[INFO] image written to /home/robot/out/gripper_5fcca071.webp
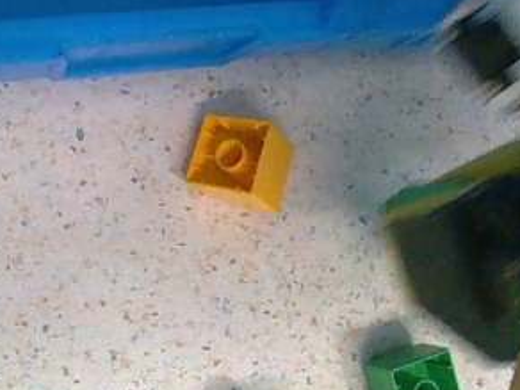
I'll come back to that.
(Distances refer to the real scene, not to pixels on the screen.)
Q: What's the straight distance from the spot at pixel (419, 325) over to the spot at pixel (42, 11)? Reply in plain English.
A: From the spot at pixel (419, 325) to the spot at pixel (42, 11) it is 9 inches.
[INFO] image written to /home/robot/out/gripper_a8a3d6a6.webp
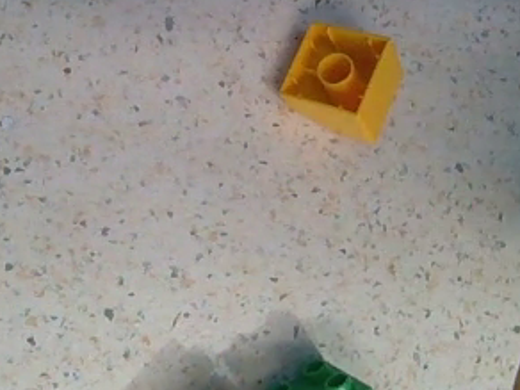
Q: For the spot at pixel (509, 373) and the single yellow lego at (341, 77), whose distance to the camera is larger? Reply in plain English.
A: For the spot at pixel (509, 373) versus the single yellow lego at (341, 77), the deeper object is the spot at pixel (509, 373).
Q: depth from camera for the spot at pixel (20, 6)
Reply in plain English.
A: Measured from the camera, the spot at pixel (20, 6) is 9 inches away.
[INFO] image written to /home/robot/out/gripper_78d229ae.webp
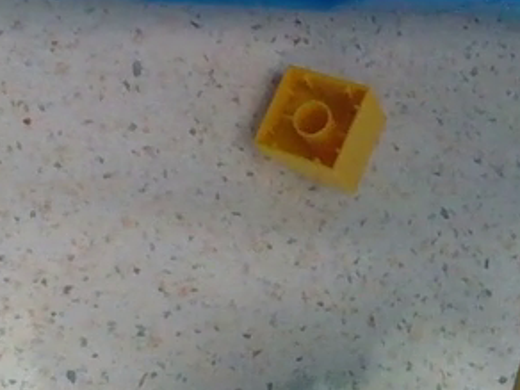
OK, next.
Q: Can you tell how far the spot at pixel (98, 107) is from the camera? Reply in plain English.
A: Relative to the camera, the spot at pixel (98, 107) sits at a depth of 9 inches.
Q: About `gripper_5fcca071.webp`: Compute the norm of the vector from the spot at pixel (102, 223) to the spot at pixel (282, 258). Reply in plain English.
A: Measured in 3D, the distance from the spot at pixel (102, 223) to the spot at pixel (282, 258) is 3 inches.
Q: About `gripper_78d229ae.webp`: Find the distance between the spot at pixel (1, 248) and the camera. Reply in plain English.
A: Judging by eye, the spot at pixel (1, 248) is 9 inches from the camera.
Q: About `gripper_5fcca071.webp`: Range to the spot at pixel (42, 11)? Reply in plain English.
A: The camera is separated from the spot at pixel (42, 11) by 11 inches.
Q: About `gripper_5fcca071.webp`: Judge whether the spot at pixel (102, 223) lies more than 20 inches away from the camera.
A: No.
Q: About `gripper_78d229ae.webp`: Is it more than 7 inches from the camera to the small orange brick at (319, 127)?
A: Yes.
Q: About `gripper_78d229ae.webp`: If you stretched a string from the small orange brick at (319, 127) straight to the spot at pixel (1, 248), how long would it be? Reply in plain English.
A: The actual distance between the small orange brick at (319, 127) and the spot at pixel (1, 248) is close to 5 inches.
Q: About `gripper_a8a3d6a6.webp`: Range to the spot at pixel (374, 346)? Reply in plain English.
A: The distance from the camera to the spot at pixel (374, 346) comes out to 11 inches.
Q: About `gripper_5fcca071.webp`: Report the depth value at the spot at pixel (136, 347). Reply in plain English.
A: From the lens, the spot at pixel (136, 347) is about 11 inches away.
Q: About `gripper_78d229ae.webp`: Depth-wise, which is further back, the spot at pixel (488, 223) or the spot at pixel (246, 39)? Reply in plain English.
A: Comparing how far the spot at pixel (488, 223) and the spot at pixel (246, 39) are from the camera, the farther is the spot at pixel (488, 223).
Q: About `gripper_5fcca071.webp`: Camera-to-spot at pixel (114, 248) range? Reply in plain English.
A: From where the picture was taken, the spot at pixel (114, 248) is about 11 inches away.
